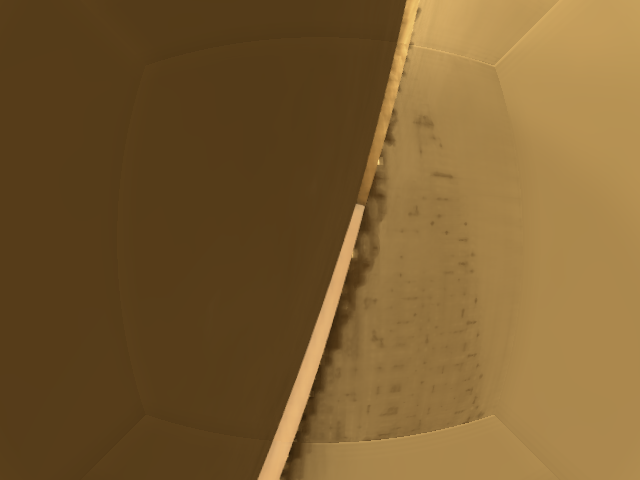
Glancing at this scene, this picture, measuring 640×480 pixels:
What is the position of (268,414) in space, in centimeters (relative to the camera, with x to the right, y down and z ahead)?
(-8.4, 28.6, 35.1)

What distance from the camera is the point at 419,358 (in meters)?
0.096

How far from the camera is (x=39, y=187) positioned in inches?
0.68

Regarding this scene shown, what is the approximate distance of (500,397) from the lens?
0.040m

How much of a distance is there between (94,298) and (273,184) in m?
0.081

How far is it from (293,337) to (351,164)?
0.318 metres

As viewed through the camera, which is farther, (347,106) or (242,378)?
(347,106)

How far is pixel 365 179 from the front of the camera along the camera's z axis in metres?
2.009

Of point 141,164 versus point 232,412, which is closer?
point 141,164

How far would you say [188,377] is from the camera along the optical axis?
0.069 metres

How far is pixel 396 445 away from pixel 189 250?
10.3 cm

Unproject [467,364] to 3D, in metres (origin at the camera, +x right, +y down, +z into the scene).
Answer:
(0.043, 0.036, 0.060)

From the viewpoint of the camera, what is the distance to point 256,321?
5.42 inches

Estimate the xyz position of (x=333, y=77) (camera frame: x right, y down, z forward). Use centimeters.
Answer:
(0.8, -9.9, 13.6)

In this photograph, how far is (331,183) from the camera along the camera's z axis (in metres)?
0.273

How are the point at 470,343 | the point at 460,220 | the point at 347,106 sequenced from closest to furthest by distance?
the point at 470,343
the point at 460,220
the point at 347,106

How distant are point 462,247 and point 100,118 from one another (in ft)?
0.365

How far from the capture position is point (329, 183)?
0.258 metres

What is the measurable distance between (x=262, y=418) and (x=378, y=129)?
6.054 ft

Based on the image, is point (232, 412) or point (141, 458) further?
point (232, 412)

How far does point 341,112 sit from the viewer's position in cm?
19.9

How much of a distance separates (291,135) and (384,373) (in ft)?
0.449

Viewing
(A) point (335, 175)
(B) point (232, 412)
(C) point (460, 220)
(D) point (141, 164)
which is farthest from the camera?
(A) point (335, 175)
